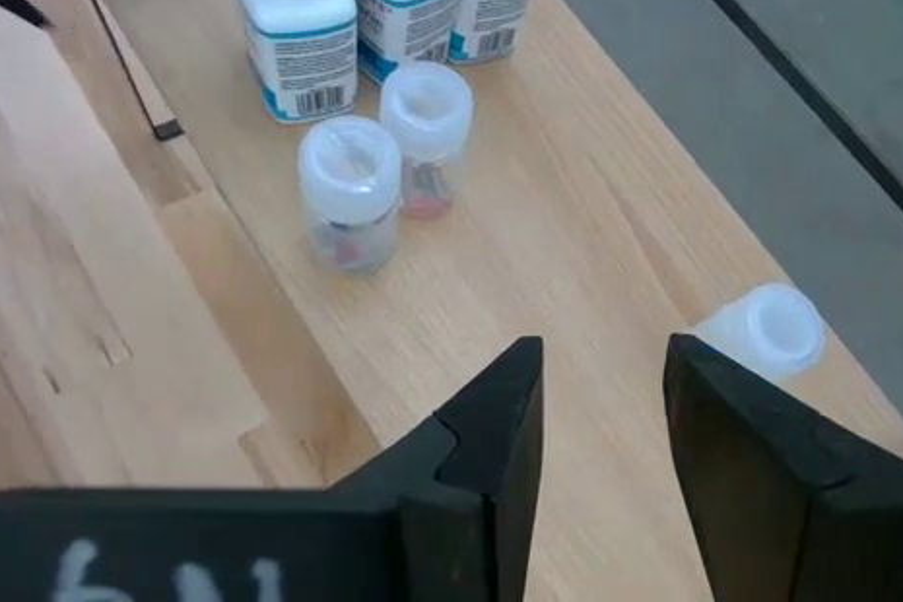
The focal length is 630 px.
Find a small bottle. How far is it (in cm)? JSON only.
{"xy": [348, 152], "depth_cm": 19.6}
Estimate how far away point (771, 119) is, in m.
1.787
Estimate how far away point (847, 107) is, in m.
1.884
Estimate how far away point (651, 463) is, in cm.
24.6
